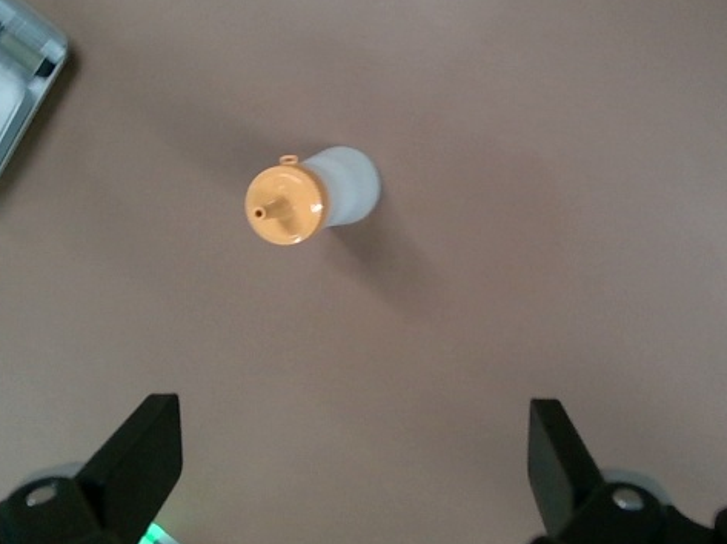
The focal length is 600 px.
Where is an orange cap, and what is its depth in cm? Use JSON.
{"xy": [288, 203], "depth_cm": 38.6}
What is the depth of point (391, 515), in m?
0.576
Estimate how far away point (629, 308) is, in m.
0.520
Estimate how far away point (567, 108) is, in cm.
50.9
